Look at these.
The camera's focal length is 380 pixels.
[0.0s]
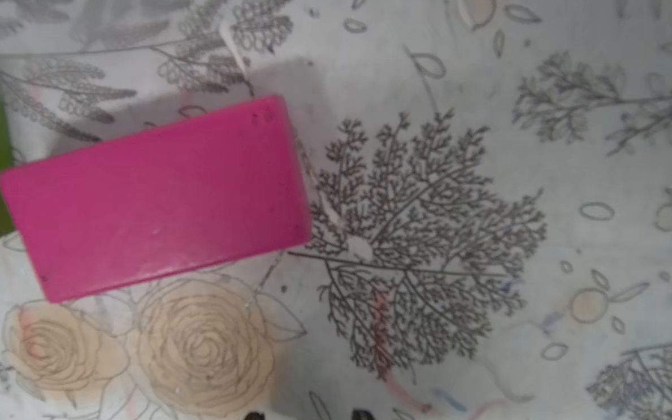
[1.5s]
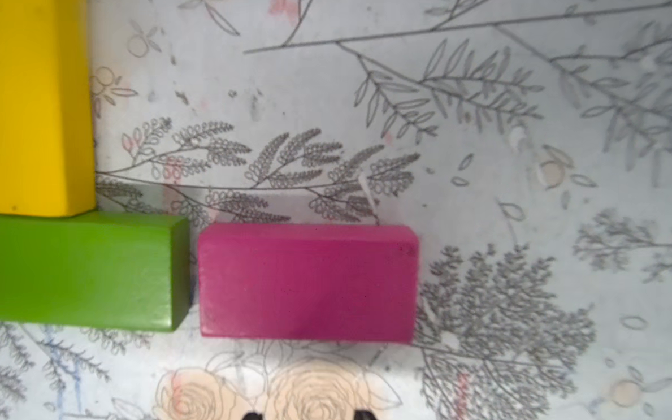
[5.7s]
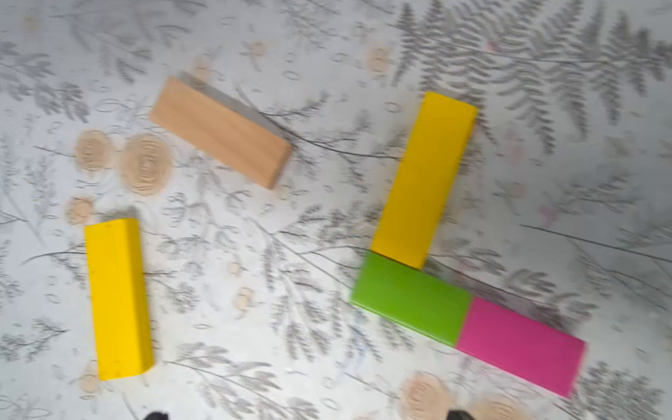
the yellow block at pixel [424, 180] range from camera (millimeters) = 217
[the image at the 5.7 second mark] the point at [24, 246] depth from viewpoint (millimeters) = 246
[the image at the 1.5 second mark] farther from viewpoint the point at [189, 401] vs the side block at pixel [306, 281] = point at [189, 401]
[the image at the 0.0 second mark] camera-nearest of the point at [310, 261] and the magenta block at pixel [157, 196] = magenta block at pixel [157, 196]
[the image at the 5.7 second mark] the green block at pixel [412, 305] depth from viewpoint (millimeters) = 212
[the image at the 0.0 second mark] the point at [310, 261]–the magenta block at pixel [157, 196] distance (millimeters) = 39
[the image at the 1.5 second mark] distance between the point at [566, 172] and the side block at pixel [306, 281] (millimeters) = 80
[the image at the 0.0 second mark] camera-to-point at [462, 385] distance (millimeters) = 103
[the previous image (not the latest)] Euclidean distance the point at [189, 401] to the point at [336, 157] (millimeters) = 90
